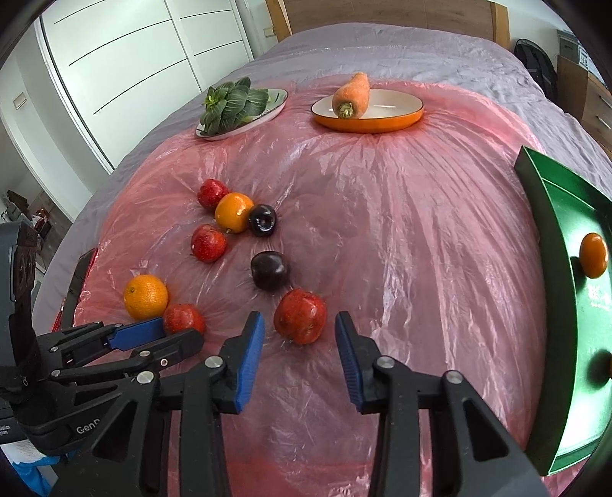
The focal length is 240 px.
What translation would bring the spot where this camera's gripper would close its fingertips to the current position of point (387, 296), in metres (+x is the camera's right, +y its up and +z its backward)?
(0.052, 0.012, -0.005)

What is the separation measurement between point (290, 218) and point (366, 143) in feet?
0.42

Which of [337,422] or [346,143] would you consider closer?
[337,422]

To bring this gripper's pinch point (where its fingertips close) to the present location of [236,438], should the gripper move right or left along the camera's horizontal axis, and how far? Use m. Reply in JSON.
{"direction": "left", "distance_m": 0.039}

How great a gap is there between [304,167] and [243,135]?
0.532 ft

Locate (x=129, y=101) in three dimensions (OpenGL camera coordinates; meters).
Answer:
(-0.758, 0.688, -0.665)

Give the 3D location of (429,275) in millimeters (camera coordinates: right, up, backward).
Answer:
(82, -12, -132)

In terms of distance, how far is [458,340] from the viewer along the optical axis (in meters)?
0.11

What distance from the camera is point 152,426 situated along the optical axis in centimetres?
4.5

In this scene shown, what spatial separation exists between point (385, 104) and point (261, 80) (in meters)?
0.43

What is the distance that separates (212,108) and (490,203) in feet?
1.32

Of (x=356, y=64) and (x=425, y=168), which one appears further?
(x=356, y=64)

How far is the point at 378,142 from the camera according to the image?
9.03 inches

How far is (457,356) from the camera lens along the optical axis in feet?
0.33

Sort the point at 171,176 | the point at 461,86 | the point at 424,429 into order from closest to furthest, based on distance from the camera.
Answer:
the point at 424,429
the point at 171,176
the point at 461,86

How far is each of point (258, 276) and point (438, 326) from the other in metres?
0.12

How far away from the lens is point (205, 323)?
16.5cm

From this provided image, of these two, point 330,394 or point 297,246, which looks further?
point 297,246

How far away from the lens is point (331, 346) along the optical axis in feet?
0.42

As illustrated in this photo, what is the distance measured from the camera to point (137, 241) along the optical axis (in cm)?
22.3

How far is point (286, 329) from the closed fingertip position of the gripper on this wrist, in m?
0.01

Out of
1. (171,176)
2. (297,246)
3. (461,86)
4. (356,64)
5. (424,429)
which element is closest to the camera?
(424,429)

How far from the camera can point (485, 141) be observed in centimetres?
19.1

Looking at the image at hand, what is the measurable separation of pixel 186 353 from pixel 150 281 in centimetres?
8.1

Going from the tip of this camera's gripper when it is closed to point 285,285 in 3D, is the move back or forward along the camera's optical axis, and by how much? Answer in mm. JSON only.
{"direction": "forward", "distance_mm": 36}

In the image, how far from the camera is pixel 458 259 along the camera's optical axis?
0.13 meters

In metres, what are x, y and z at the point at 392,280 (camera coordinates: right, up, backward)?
(0.058, -0.015, -0.138)
